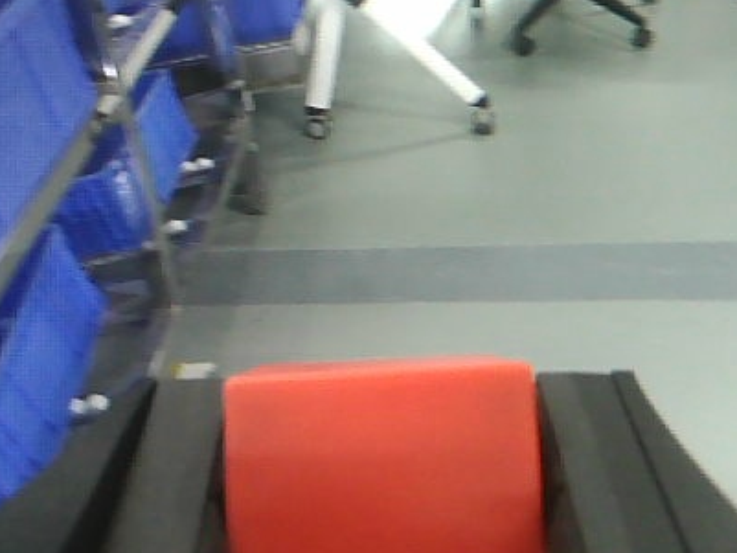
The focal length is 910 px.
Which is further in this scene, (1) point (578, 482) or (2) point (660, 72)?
(2) point (660, 72)

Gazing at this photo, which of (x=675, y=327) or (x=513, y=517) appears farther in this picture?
(x=675, y=327)

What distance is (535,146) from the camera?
2271 mm

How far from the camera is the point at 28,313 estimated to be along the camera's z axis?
1234 millimetres

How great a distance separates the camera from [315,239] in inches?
79.74

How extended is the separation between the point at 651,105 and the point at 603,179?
39.5 cm

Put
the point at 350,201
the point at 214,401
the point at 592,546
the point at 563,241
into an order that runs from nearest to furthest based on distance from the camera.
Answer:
1. the point at 592,546
2. the point at 214,401
3. the point at 563,241
4. the point at 350,201

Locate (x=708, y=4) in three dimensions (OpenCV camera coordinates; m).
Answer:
(1.098, -0.879, 2.868)

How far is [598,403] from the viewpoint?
0.102m

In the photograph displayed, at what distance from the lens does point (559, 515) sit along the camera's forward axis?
91 mm

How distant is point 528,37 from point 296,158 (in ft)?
2.819

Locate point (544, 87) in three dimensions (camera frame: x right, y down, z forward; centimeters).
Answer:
(49.8, -53.4, 251.9)

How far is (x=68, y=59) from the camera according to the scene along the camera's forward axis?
3.542ft

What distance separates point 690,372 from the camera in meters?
1.614

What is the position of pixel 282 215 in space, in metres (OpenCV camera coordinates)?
(-0.202, -0.142, 2.111)

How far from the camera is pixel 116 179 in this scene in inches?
57.43

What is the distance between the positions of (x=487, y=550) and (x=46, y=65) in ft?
3.413

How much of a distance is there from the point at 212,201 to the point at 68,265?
397 mm

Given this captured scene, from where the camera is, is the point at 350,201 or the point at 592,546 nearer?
the point at 592,546

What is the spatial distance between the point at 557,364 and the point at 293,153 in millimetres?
996

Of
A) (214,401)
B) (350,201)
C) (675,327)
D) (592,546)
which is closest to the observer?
(592,546)

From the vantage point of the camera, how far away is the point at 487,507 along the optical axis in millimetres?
96

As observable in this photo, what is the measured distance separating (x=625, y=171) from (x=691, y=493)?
7.056 ft
